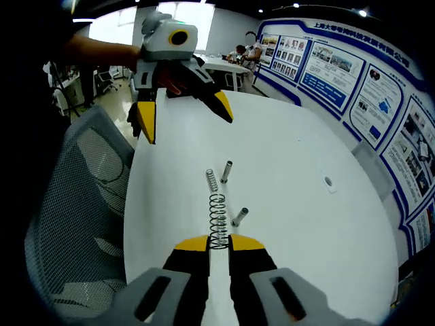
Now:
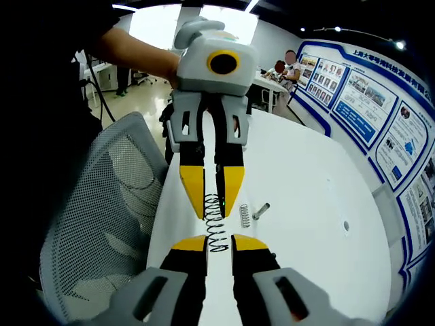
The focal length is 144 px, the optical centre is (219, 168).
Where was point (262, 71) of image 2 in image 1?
[223, 57]
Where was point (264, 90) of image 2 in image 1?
[227, 74]
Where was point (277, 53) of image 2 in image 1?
[237, 37]
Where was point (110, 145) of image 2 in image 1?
[77, 137]
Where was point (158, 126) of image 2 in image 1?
[129, 130]
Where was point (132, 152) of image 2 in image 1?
[99, 143]
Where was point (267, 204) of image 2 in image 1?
[229, 162]
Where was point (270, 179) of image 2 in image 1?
[235, 145]
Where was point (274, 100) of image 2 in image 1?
[239, 82]
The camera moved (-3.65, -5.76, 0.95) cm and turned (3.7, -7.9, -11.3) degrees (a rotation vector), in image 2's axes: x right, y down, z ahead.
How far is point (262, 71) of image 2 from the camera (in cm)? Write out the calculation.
Same point in image 1: (223, 57)
Lens distortion: too large to triangulate
Depth by eye ≈ 252.1 cm
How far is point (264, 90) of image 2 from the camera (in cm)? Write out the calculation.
Same point in image 1: (227, 74)
Lens distortion: too large to triangulate
Depth by eye ≈ 206.1 cm
